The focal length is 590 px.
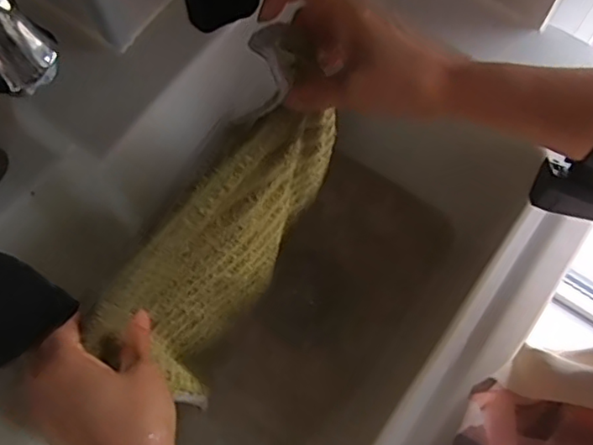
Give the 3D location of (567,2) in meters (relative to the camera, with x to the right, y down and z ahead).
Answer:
(0.313, -0.254, 0.679)

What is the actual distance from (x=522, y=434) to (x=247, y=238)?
22.3 cm

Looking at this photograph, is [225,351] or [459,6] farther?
[225,351]

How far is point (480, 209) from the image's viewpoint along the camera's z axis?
65.2cm

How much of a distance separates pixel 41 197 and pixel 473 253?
0.434 metres

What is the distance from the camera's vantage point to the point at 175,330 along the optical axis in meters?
0.452

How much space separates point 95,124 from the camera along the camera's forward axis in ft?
1.680

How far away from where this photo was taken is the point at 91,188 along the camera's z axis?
535 mm

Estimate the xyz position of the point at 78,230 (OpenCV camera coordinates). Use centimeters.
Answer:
(-20.5, 0.7, 55.1)

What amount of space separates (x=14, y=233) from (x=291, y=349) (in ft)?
0.955

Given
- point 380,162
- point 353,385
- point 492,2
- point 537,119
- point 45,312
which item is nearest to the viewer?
point 45,312

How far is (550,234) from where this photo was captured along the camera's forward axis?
1.311ft

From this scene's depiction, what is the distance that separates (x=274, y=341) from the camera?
0.619 m

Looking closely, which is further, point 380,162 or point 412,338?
point 380,162

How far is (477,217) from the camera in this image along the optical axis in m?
0.650

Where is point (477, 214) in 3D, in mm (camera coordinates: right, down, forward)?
(201, -9, 651)

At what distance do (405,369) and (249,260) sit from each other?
9.43 inches

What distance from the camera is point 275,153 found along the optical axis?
398mm

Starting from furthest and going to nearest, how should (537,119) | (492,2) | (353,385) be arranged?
(353,385)
(492,2)
(537,119)

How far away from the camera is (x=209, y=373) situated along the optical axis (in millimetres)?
606

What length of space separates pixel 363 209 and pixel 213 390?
253 millimetres

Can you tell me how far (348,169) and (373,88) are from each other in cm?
33.3
